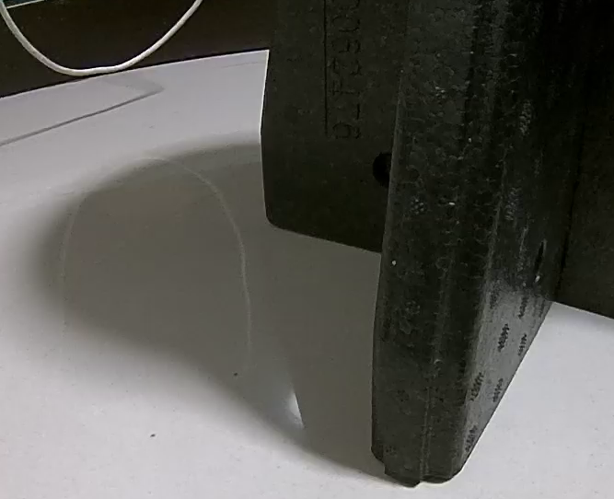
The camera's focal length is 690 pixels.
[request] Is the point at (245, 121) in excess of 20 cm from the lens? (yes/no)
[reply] yes
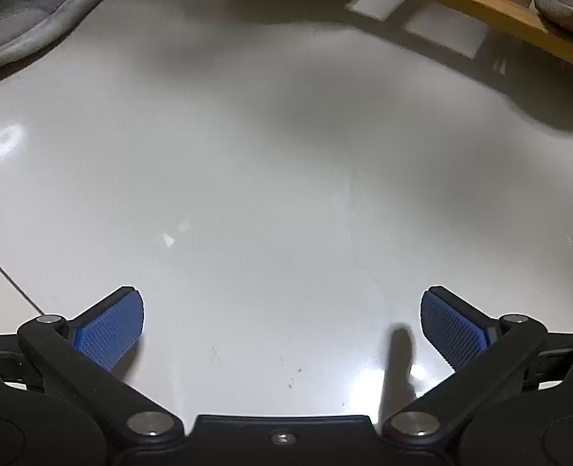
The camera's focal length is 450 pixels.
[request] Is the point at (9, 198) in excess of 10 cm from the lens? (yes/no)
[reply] yes
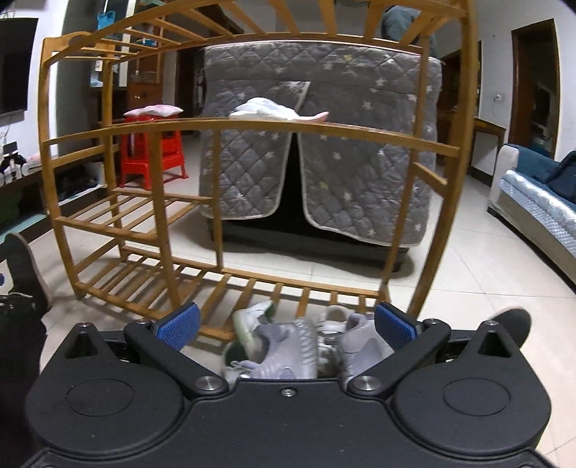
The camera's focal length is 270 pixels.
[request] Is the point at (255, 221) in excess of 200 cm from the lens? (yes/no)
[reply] no
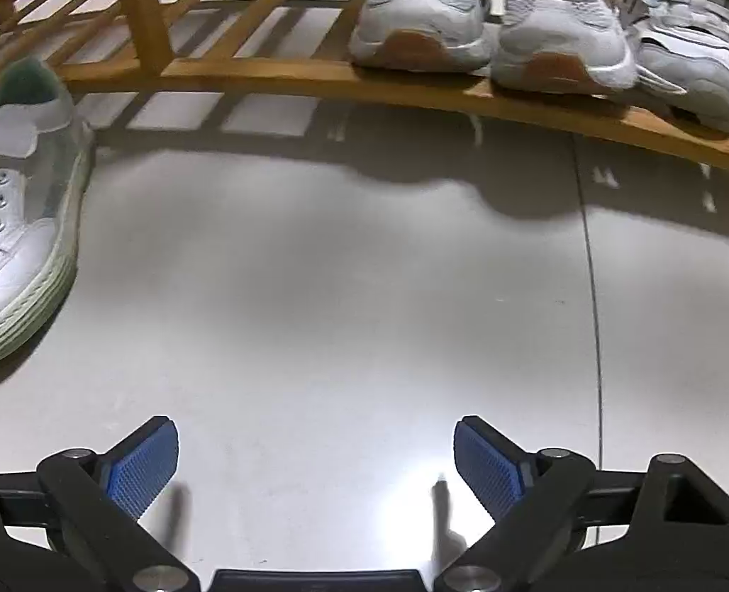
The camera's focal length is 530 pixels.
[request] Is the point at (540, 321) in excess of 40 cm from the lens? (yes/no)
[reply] no
